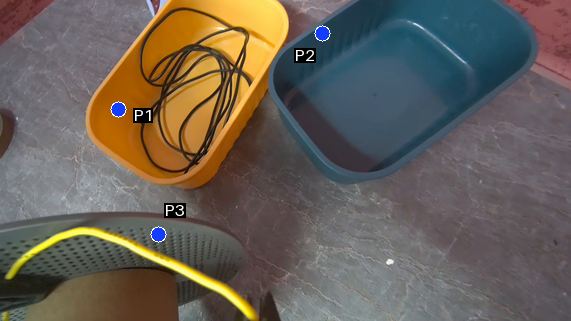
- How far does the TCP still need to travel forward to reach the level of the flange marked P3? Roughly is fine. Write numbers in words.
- thirty-nine millimetres
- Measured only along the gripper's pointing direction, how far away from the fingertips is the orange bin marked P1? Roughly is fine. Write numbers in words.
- two hundred forty-eight millimetres
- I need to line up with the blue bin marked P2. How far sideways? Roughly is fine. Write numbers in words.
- eighty-four millimetres right
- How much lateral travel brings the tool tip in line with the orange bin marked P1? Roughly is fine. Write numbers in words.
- one hundred sixty-four millimetres left
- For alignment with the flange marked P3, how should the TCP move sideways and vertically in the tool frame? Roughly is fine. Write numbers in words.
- forty-seven millimetres left / one millimetre up
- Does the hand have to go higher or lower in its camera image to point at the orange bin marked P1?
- up
